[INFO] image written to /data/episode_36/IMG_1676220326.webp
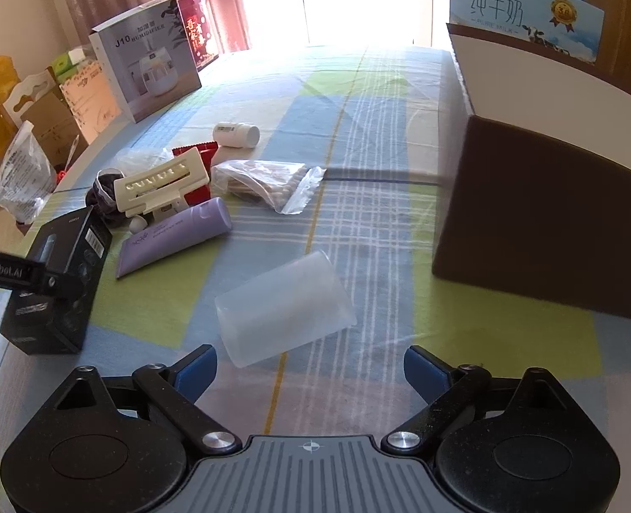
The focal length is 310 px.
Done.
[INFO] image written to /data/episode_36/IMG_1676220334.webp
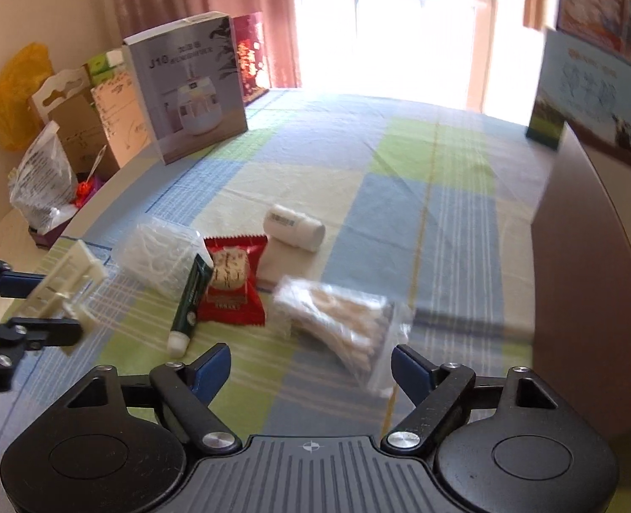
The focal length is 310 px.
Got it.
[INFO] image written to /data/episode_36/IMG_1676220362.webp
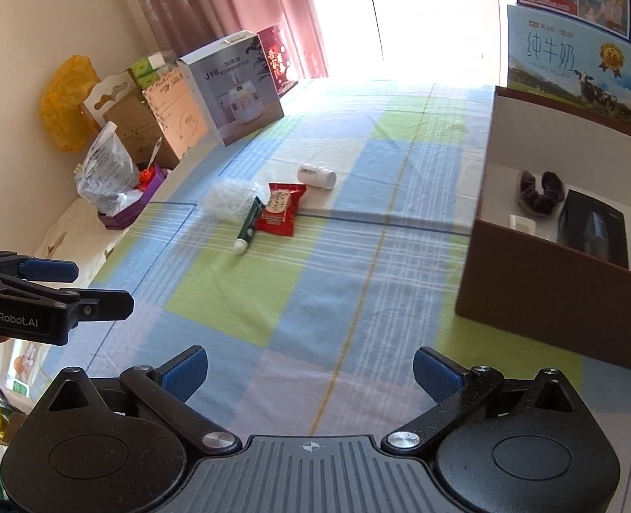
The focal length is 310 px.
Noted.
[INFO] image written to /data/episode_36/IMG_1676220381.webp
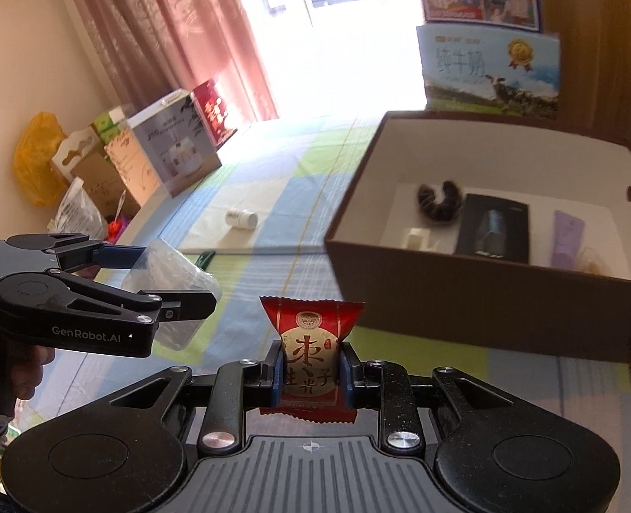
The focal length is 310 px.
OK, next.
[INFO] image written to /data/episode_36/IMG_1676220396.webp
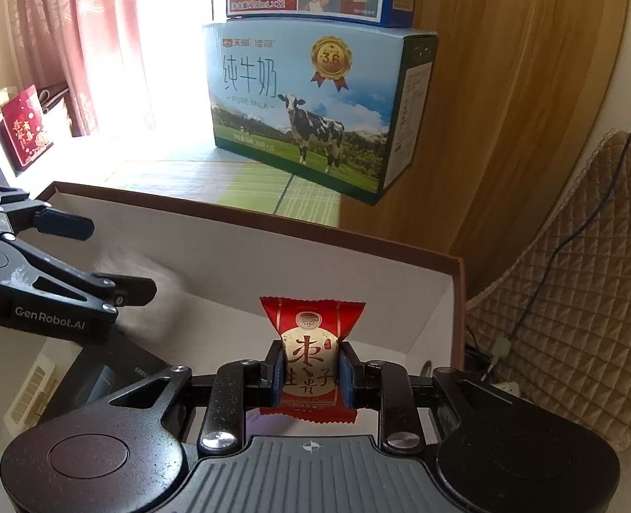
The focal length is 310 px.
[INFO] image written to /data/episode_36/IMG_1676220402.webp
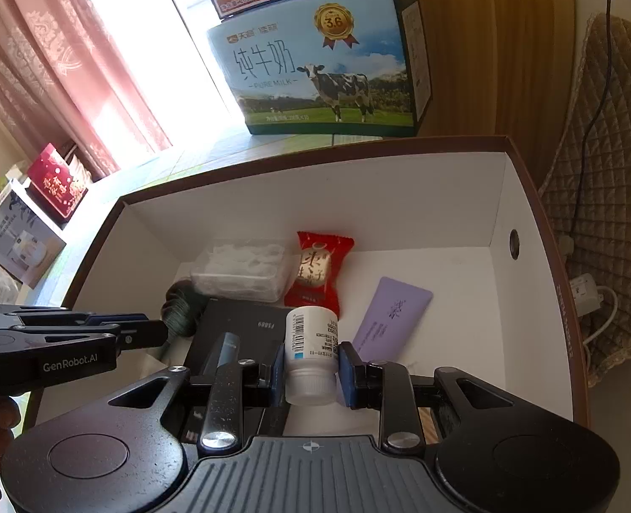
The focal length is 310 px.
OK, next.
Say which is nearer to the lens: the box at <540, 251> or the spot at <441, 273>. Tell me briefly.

Going with the box at <540, 251>.

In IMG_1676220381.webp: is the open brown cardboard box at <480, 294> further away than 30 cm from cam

no

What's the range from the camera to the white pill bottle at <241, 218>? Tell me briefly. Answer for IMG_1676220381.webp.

44.6 cm or so.

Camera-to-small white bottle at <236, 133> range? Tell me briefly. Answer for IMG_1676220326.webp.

30.1 cm, roughly.

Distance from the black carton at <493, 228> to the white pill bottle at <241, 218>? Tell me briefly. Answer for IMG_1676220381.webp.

approx 33.0 cm

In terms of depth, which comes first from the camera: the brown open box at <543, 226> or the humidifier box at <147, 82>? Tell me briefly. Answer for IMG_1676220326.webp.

That's the brown open box.

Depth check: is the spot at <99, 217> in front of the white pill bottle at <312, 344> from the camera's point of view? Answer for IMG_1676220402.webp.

no

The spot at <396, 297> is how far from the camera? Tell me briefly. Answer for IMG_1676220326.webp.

It's 19.5 cm away.

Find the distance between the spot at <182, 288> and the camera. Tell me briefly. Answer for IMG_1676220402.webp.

I'd estimate 27.6 cm.

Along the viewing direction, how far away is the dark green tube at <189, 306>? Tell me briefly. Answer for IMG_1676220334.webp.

It's roughly 21.5 cm from the lens.

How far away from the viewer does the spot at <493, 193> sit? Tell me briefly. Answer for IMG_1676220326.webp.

Maybe 13.2 cm.

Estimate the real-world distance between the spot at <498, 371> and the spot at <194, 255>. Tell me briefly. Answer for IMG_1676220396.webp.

approx 57.3 cm

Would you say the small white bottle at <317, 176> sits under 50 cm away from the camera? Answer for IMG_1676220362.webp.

yes

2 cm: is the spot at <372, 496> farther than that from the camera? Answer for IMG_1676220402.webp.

yes

